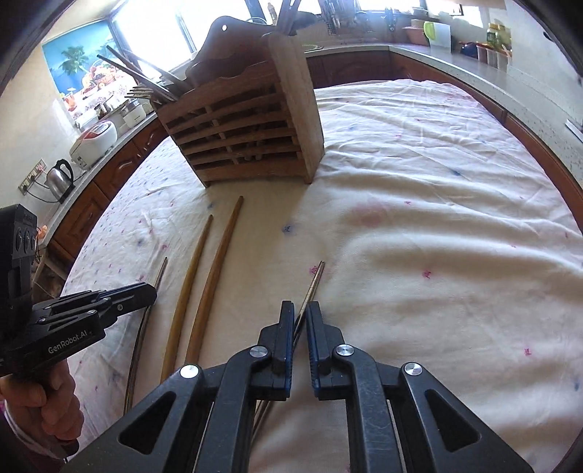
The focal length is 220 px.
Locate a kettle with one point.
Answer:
(60,178)

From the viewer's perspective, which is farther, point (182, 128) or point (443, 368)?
point (182, 128)

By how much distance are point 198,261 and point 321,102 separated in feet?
1.070

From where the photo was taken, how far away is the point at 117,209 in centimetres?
32.7

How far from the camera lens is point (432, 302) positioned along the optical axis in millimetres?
110

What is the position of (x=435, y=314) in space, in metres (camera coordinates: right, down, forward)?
(0.079, 0.037, 0.105)

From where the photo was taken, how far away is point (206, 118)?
16.7cm

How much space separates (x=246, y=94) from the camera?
5.46 inches

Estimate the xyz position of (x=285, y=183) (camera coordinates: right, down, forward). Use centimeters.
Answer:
(-1.0, -6.3, 20.8)

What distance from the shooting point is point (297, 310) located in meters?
0.131

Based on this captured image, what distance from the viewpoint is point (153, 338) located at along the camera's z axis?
144 millimetres

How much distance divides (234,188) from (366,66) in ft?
3.699

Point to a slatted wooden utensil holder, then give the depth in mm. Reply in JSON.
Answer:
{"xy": [247, 124], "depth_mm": 164}

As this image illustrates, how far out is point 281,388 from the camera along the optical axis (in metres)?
0.064

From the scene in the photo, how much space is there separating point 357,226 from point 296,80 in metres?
0.126

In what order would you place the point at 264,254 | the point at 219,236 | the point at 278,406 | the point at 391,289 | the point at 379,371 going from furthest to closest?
the point at 219,236 > the point at 264,254 > the point at 391,289 > the point at 278,406 > the point at 379,371

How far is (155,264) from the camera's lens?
0.194 m

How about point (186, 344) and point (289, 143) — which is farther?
point (289, 143)

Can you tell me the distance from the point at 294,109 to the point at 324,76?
3.640 ft
